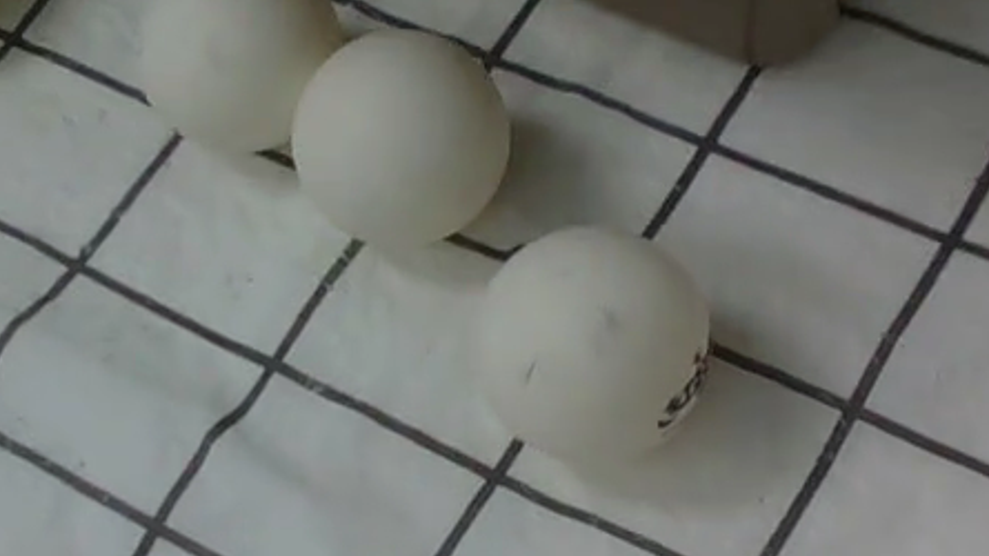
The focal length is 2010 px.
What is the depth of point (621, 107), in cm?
30.3
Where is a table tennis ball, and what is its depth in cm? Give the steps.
Pixel: (596, 314)
Opposite edges: (538, 449), (643, 238)
Apparent size = sqrt((643 - 538)^2 + (449 - 238)^2) = 236 px
Physical size ≈ 3.2 cm
Distance = focal length * physical size / apparent size = 2010 * 3.2 / 236 = 27.3 cm
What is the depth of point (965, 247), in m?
0.278
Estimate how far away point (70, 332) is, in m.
0.318
